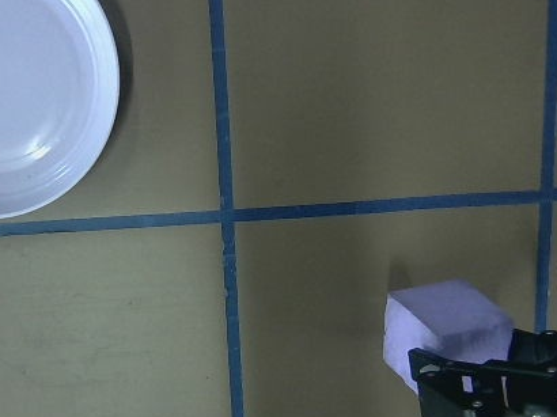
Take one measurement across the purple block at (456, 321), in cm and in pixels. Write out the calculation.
True size ≈ 8.3 cm
Endpoints: (383, 348), (498, 307)
Apparent size = √((498 - 383)² + (348 - 307)²) = 122 px
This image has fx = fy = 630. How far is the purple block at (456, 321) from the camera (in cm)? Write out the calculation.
Distance = focal length × true size / apparent size = 630 × 8.3 / 122 = 42.9 cm
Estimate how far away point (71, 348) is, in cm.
49.5
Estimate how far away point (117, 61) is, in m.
0.430
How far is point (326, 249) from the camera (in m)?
0.478
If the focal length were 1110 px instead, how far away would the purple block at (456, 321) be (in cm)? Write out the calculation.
Distance = focal length × true size / apparent size = 1110 × 8.3 / 122 = 75.5 cm
